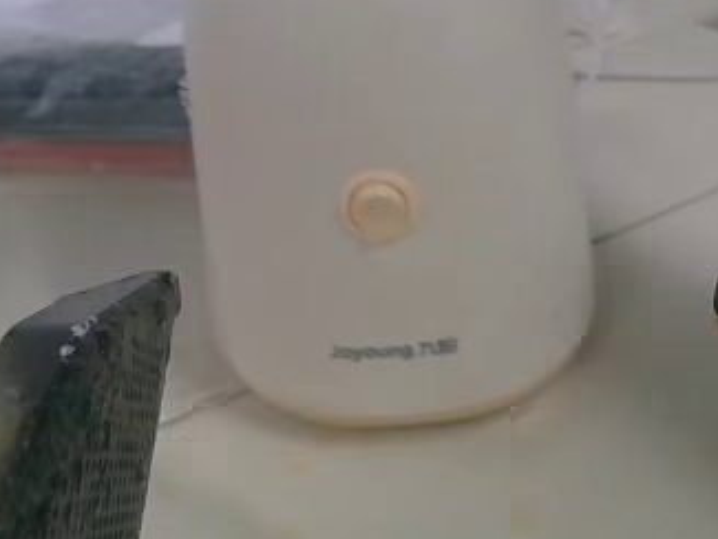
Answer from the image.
I need to know which of point [283, 533] and point [58, 376] is farther from the camera.
Answer:
point [283, 533]
I need to know which of point [467, 482] and point [617, 210] is farther from the camera.
Answer:
point [617, 210]
I need the actual distance from point [445, 259] to point [241, 56], not the on-screen one. In centimeters, please. No need to be exact. Number only.
Answer:
8
